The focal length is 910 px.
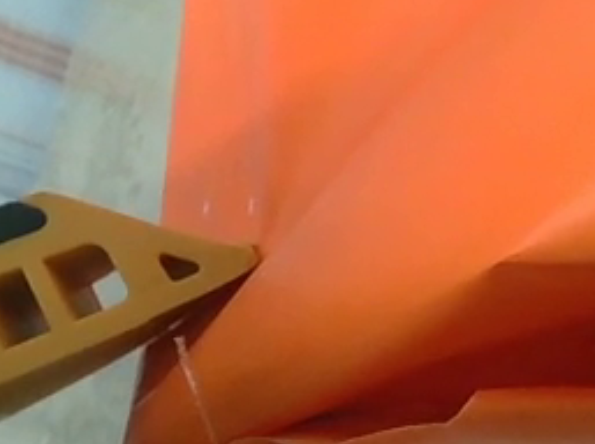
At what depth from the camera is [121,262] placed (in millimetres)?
140

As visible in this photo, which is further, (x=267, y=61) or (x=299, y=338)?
(x=267, y=61)

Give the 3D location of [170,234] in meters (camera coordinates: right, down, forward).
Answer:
(-0.020, 0.002, 0.144)

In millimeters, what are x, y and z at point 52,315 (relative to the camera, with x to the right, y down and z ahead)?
(-37, 14, 134)

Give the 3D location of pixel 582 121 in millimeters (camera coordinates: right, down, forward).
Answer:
(24, -8, 79)

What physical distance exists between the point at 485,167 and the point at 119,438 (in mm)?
328

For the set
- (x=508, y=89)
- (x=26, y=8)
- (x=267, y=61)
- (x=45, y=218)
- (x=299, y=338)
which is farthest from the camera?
(x=26, y=8)

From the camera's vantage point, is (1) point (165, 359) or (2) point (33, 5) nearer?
(1) point (165, 359)

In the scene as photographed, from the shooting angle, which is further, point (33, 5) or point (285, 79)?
point (33, 5)

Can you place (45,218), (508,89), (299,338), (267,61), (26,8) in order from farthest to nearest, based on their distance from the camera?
(26,8) > (267,61) > (45,218) > (299,338) > (508,89)

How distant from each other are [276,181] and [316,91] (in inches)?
0.66

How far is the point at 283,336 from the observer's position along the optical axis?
4.46 inches

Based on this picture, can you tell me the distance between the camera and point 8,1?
0.751 meters

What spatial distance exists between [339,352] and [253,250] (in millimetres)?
49

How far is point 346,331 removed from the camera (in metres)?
0.103

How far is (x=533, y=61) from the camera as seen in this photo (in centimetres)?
8.6

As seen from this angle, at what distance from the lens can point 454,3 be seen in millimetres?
121

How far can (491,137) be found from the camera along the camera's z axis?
0.088 m

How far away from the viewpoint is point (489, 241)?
8.4cm

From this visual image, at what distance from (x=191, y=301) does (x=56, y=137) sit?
57.3cm

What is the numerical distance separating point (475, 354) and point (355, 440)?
21 millimetres

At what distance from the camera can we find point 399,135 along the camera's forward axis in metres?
0.102

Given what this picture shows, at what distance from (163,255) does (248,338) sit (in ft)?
0.093
